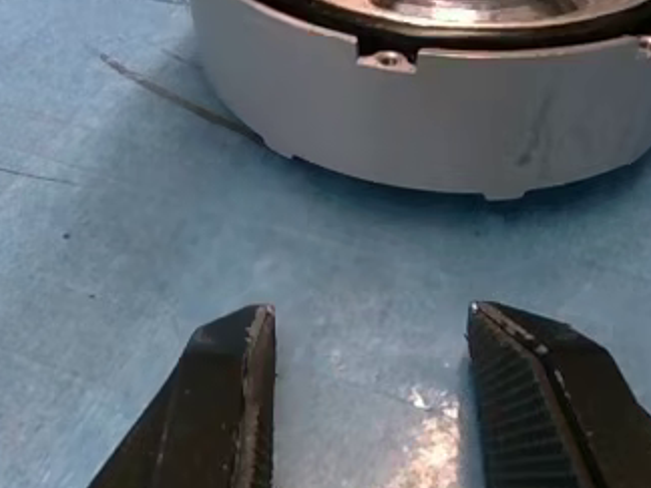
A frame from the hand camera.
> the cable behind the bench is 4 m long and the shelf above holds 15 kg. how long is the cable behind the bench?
the cable behind the bench is 4 m long.
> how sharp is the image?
a bit soft and grainy
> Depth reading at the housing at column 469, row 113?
10.5 cm
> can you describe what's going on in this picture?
two dark, worn gripper fingers reach in from the bottom over a scuffed blue surface. ahead of them is a round, pale grey part with notches along its edge and shiny metal in the middle. the part is cut off by the top and right of the frame.
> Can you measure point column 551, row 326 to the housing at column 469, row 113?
3.3 cm
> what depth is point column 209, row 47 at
12.4 cm
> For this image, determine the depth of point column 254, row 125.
12.5 cm
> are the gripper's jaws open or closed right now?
open, with nothing between them
